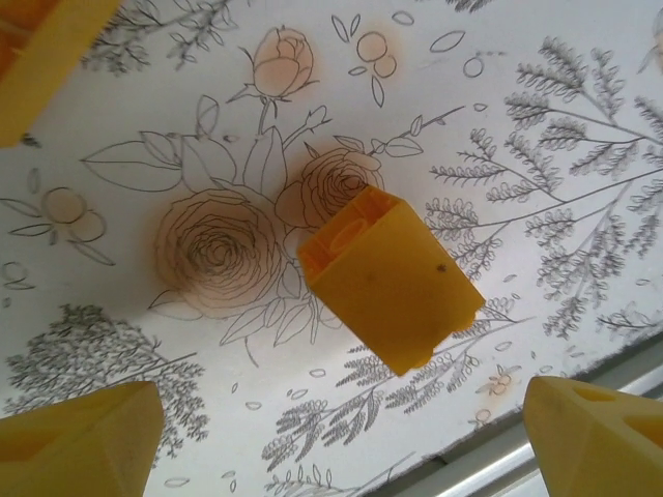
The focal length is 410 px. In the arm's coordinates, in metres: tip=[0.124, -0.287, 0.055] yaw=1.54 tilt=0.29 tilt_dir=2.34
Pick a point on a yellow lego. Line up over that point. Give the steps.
Yellow lego: at (378, 268)
Going straight down, the gripper lands at: (315, 321)
Gap right in the picture: about 0.009 m
Gap up in the picture: about 0.029 m
Picture right, in the arm's axes = (cos(yaw), sin(yaw)) = (cos(1.54), sin(1.54)) = (0.031, 1.000)
Picture up, in the arm's axes = (-sin(yaw), cos(yaw)) = (-1.000, 0.031)
Move = gap right * picture right + gap up * picture up = 0.009 * (0.031, 1.000) + 0.029 * (-1.000, 0.031) = (-0.029, 0.010) m
New position = tip + move = (0.124, -0.287) + (-0.029, 0.010) = (0.095, -0.277) m
Distance to move = sqrt((-0.029)^2 + 0.010^2) = 0.031 m
Lined up to begin with (within 0.02 m)? 0.031 >= 0.02, so no
